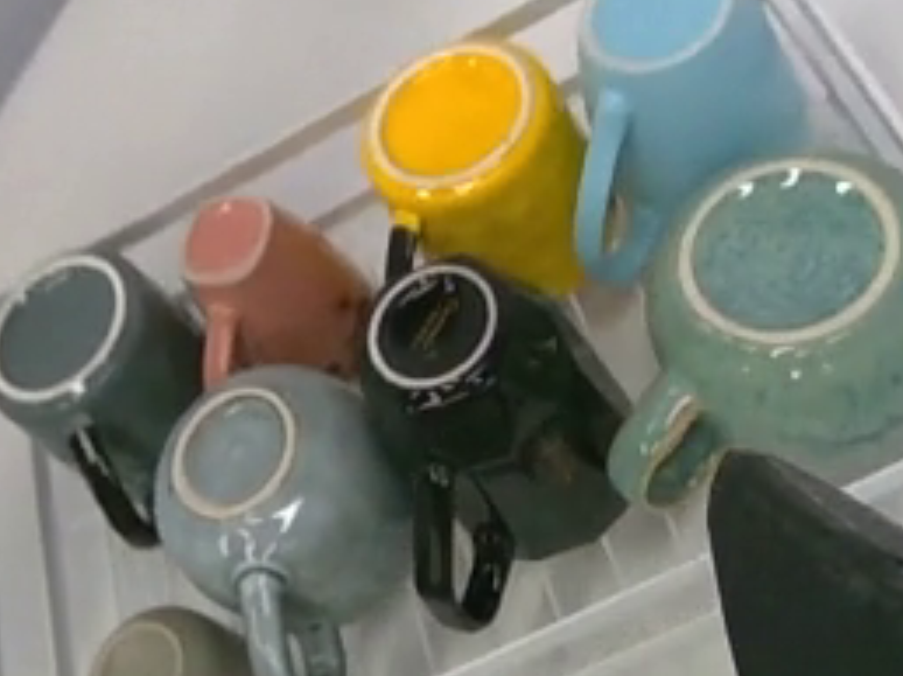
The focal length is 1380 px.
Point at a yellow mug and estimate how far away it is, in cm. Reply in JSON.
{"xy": [477, 141], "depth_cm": 53.2}
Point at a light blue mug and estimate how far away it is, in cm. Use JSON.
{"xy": [694, 96], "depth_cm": 49.8}
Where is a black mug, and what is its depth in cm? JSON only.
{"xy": [491, 401], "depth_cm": 45.5}
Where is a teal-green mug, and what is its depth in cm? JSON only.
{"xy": [810, 313], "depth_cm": 43.7}
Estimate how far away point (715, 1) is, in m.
0.493
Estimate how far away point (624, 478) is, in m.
0.476
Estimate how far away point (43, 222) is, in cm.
82.6
